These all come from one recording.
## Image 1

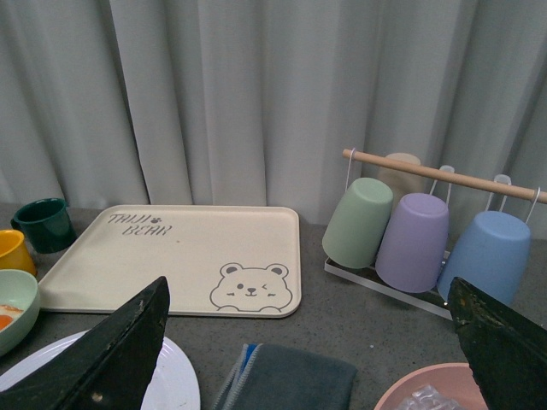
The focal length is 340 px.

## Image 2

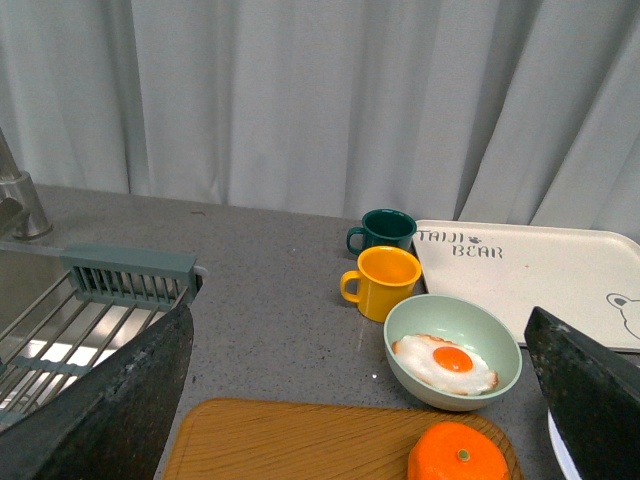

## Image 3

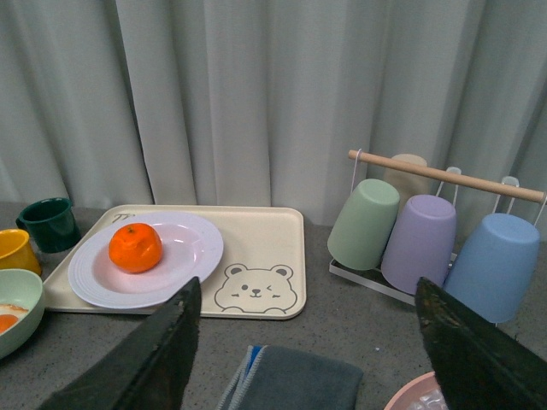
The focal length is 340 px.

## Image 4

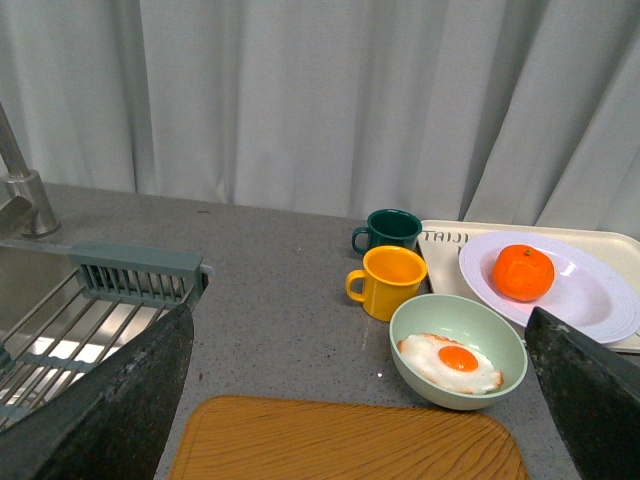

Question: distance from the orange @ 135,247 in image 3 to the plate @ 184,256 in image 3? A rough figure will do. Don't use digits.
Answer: Eight centimetres.

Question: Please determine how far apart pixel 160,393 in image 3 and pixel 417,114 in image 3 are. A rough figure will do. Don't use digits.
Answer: Fifty-six centimetres.

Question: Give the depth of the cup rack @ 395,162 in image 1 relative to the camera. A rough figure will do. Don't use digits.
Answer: Forty-seven centimetres.

